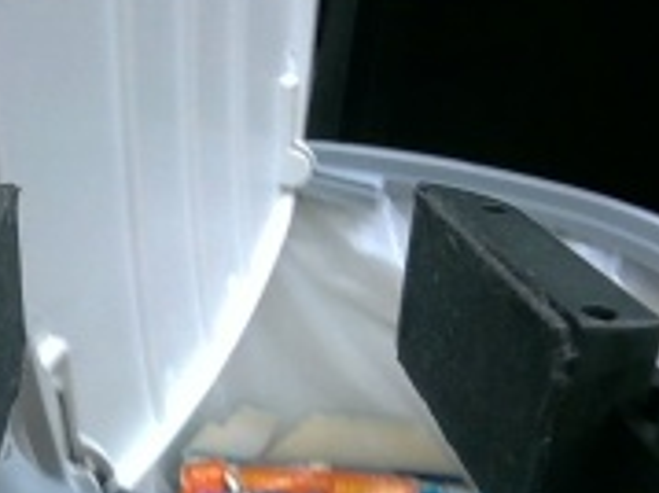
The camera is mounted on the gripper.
A string stretched from point <351, 16> to point <428, 458> would measure 1.45 m.
Point <624, 255> sits 0.25 m from the camera.
Point <351, 16> lies at roughly 1.66 m from the camera.
The z-distance from the camera to point <476, 112> is 1.63 m.
Point <498, 97> lies at roughly 1.59 m from the camera.
